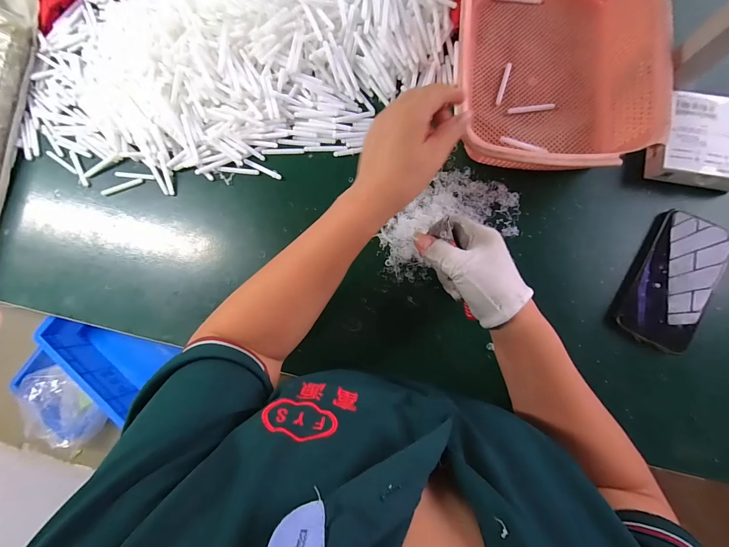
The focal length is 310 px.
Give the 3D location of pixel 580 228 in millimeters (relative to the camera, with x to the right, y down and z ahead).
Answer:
(269, -56, 392)

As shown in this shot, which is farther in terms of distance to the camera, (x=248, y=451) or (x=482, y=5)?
(x=482, y=5)

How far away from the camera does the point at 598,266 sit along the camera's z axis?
1.260ft

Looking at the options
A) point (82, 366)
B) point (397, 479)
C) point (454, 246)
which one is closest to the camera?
point (397, 479)

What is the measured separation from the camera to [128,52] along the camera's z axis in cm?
42.4

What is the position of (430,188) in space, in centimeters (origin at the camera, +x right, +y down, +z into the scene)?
(8.4, -10.7, 39.9)

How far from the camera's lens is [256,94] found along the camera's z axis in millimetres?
411

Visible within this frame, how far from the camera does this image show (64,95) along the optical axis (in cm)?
45.8

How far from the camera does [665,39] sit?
1.088 ft

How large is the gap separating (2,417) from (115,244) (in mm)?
1450

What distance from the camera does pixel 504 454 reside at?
215 millimetres

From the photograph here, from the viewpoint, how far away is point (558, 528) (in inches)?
6.95

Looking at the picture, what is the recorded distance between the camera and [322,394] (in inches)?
9.14

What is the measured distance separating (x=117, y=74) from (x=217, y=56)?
0.150 metres

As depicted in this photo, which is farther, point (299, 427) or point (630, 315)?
point (630, 315)

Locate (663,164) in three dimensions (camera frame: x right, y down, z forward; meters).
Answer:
(0.345, -0.126, 0.363)

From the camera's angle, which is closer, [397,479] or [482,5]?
[397,479]

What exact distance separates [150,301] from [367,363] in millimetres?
293

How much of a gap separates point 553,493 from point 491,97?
17.00 inches

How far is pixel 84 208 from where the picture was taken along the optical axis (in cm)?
44.0

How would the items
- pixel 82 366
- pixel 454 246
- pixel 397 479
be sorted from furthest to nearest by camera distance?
pixel 82 366, pixel 454 246, pixel 397 479

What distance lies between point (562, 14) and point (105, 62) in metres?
0.627

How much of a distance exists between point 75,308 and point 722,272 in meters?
0.789
